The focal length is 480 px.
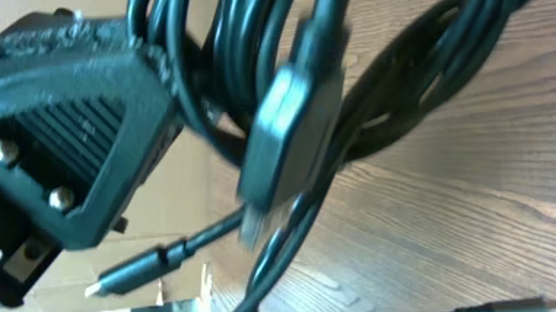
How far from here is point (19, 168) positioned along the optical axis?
13.7 cm

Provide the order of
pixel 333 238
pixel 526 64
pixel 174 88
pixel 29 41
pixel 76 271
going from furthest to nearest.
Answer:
pixel 76 271 → pixel 333 238 → pixel 526 64 → pixel 29 41 → pixel 174 88

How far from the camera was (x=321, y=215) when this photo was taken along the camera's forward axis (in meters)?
0.63

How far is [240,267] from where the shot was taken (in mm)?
877

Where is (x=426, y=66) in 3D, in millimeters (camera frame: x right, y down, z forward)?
(44, -27, 146)

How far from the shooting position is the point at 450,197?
1.457 ft

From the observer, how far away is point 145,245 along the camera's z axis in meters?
0.95

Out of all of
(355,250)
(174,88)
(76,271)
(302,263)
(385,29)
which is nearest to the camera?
(174,88)

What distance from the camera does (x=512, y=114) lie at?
1.271 ft

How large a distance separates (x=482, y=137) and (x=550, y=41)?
0.09 metres

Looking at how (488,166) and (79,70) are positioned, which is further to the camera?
(488,166)

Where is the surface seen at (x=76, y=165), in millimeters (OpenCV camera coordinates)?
(-60, 3, 139)

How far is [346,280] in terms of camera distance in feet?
1.92

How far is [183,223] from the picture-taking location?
3.243ft

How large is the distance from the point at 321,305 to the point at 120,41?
22.82 inches

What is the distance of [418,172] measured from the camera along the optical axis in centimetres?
47.8

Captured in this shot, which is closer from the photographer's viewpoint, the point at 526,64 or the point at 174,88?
the point at 174,88

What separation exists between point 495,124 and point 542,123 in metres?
0.04

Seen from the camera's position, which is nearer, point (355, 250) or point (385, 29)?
point (385, 29)

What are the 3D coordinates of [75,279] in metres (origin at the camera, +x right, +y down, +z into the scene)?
(-0.397, 0.241, 0.893)

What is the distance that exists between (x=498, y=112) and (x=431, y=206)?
0.11 m

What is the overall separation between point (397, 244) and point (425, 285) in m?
0.05
